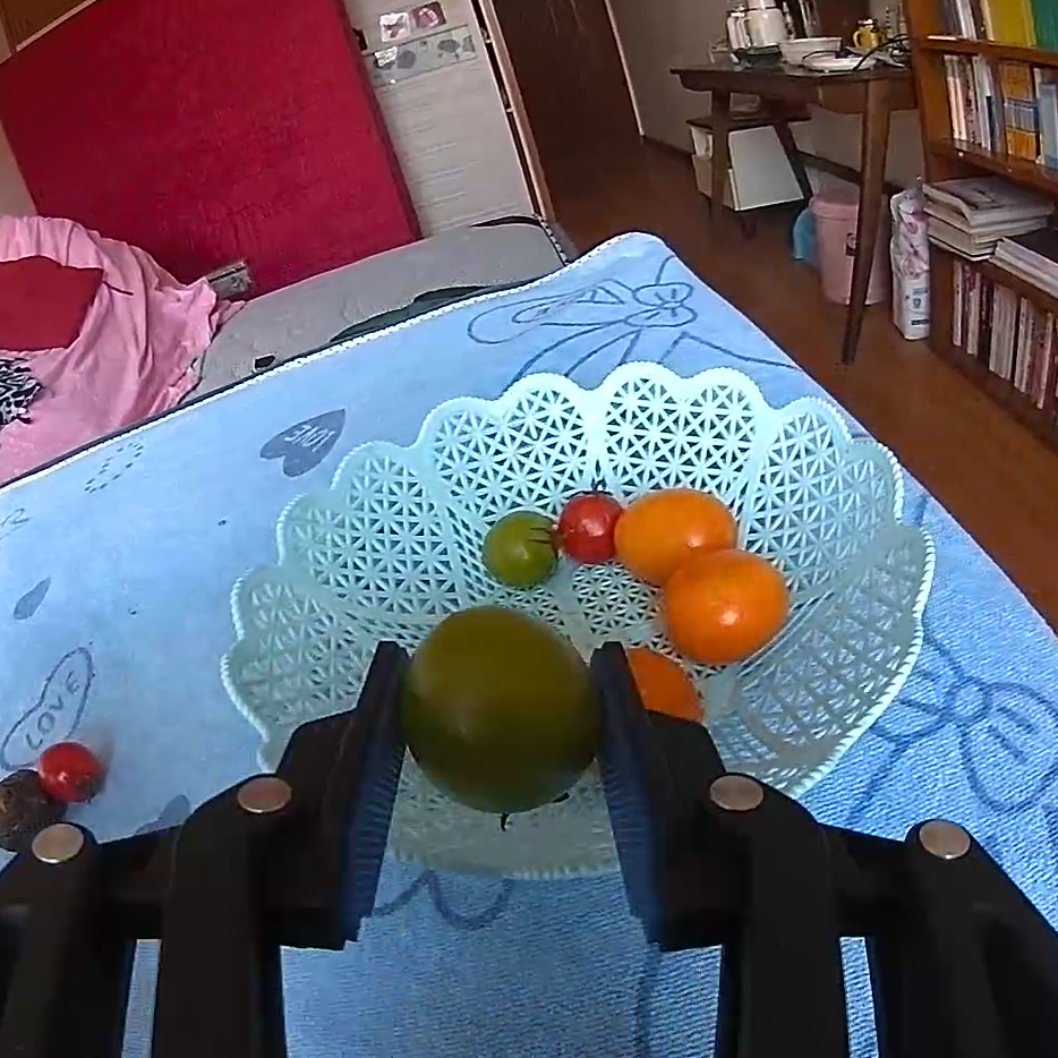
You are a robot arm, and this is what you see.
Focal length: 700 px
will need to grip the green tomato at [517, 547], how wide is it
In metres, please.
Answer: 0.028 m
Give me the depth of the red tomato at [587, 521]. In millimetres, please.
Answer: 259 mm
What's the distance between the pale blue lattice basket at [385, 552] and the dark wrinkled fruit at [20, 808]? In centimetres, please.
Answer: 19.7 cm
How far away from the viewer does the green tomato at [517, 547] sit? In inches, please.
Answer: 10.2 in
